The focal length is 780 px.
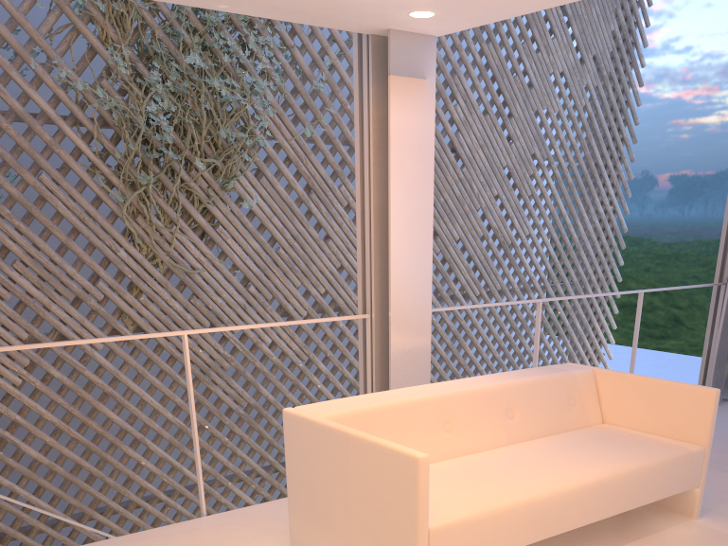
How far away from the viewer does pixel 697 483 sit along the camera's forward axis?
6.38 ft

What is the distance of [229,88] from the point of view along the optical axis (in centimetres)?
363

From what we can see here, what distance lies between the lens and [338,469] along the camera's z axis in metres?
1.61

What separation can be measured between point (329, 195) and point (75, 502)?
1.90m

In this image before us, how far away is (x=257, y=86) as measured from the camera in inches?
143

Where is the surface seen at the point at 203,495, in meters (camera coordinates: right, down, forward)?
(-0.44, 0.57, 2.05)

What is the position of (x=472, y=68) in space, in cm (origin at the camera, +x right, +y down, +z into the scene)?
(59, -101, 479)

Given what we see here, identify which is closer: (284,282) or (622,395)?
(622,395)

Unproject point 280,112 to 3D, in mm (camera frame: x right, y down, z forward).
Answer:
(-364, -656, 3949)

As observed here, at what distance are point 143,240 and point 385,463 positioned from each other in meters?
2.27

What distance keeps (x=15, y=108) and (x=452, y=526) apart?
244cm

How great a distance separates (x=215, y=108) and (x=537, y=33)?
222 cm

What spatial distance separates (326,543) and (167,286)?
210cm

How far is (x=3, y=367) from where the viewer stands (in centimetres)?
309

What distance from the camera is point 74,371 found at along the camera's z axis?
131 inches

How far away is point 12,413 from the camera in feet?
10.2

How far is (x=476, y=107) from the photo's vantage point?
4.83m

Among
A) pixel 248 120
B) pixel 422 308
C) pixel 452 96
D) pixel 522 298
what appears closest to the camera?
pixel 422 308

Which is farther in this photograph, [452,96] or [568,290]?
[568,290]

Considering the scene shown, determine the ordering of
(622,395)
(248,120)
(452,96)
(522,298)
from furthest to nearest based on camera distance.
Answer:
(522,298), (452,96), (248,120), (622,395)

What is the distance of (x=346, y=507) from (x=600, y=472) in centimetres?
60

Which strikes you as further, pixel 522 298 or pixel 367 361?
pixel 522 298

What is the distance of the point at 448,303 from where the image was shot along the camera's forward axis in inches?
188
